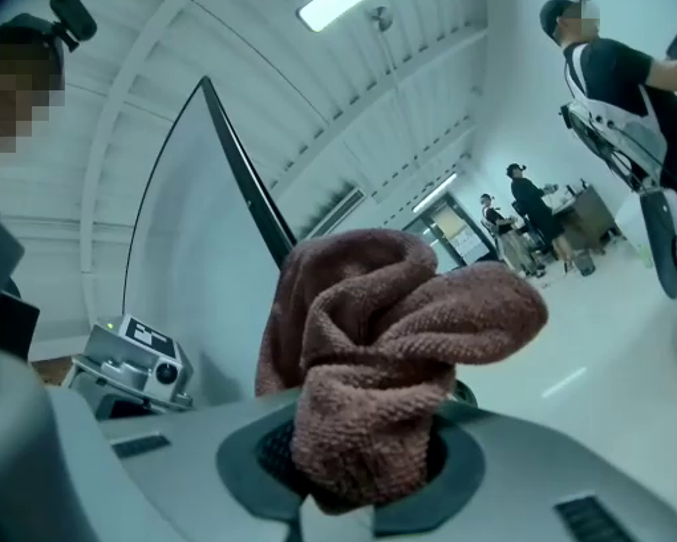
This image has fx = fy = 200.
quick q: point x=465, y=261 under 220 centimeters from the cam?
No.
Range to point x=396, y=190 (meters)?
3.330 meters.
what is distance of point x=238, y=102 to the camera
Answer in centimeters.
120.2 centimeters.
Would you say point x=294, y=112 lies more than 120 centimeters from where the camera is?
Yes.
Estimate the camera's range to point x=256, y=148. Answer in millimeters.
1639 millimeters.
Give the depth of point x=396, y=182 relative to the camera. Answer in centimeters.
330.5 centimeters.
